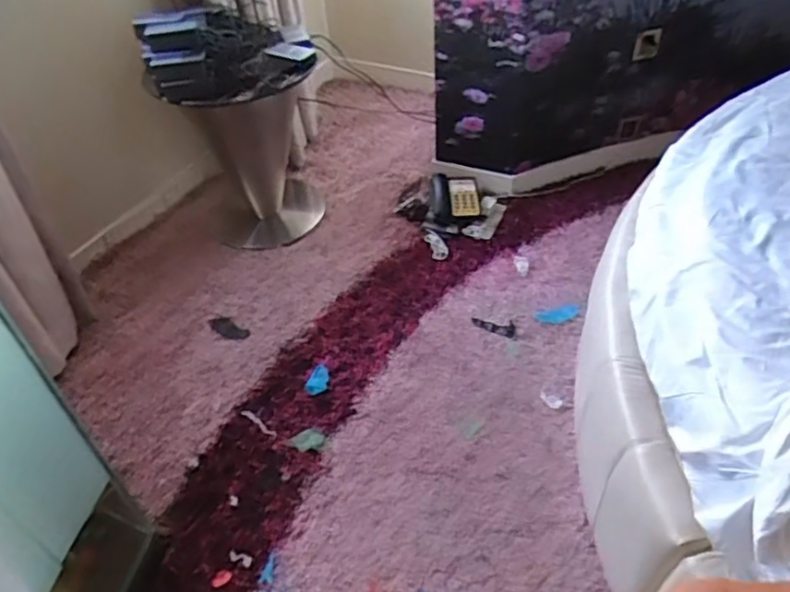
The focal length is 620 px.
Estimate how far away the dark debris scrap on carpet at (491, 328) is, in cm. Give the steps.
Edges: (472, 323), (516, 327)
Actual size ≈ 12.0 cm
Apparent size = √((516 − 472)² + (327 − 323)²) = 44 px
Distance from the camera = focal length × actual size ÷ apparent size = 620 × 12.0 ÷ 44 = 169.1 cm
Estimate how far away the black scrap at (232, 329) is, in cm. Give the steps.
Edges: (212, 318), (244, 339)
Actual size ≈ 10.7 cm
Apparent size = √((244 − 212)² + (339 − 318)²) = 38 px
Distance from the camera = focal length × actual size ÷ apparent size = 620 × 10.7 ÷ 38 = 174.6 cm
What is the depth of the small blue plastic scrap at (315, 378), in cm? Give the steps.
Edges: (317, 365), (317, 395)
Actual size ≈ 7.5 cm
Apparent size = 395 − 365 = 30 px
Distance from the camera = focal length × actual size ÷ apparent size = 620 × 7.5 ÷ 30 = 155.0 cm
